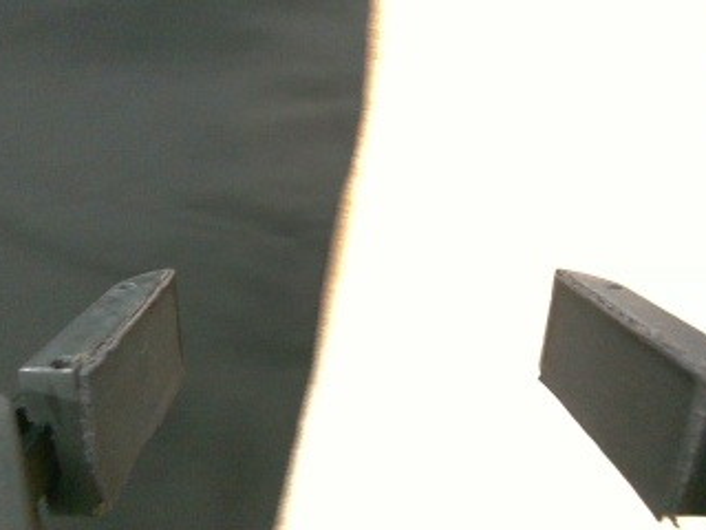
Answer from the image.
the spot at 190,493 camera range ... 12.9 cm
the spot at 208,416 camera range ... 14.0 cm
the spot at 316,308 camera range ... 16.1 cm
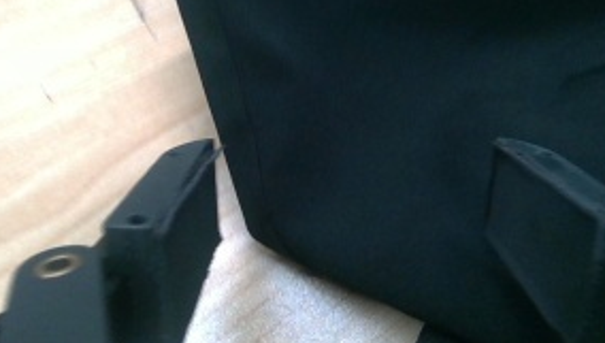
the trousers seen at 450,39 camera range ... 16.4 cm
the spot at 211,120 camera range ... 15.4 cm
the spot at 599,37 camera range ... 16.3 cm
